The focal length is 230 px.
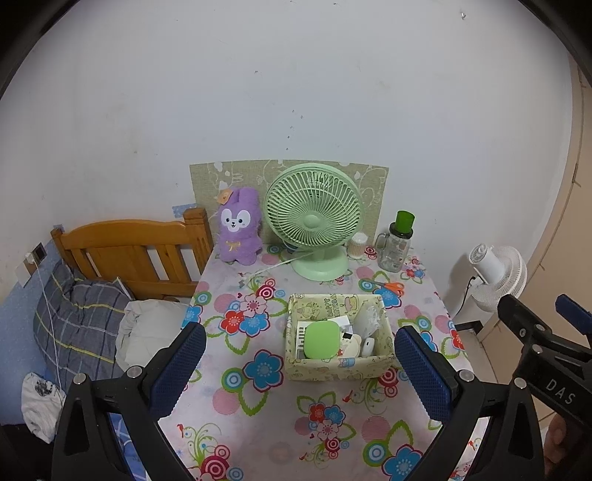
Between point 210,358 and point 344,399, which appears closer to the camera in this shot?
point 344,399

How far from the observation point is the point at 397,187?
65.1 centimetres

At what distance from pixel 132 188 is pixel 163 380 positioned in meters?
0.814

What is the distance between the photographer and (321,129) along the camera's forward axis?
1.794 feet

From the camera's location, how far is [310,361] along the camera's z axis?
0.348 m

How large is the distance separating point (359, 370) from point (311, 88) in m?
0.657

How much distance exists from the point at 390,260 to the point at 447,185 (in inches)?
13.79

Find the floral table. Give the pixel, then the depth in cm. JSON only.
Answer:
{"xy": [266, 429], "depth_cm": 32.9}

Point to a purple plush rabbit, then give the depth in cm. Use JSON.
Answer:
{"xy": [238, 231], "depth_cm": 62.8}

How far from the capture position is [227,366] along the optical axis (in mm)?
428

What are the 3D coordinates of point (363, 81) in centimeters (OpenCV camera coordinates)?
(17.1, -47.2, 45.1)

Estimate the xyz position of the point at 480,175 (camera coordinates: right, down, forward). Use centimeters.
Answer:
(66.7, -30.5, 59.8)

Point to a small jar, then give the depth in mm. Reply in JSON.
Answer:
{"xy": [357, 245], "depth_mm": 687}

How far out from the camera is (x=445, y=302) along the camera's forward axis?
3.363 feet

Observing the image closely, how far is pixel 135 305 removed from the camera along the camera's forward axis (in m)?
0.626

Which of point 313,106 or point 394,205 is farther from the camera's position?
point 394,205

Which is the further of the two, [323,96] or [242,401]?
[323,96]

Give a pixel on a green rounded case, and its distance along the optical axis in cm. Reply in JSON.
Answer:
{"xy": [320, 339], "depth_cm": 44.0}

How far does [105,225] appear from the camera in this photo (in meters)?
0.651

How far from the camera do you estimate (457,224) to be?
0.732 m

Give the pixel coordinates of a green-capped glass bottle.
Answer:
[398, 241]

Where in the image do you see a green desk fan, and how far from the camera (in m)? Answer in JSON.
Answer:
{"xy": [313, 221], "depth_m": 0.472}

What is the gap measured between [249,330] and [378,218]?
53.6cm
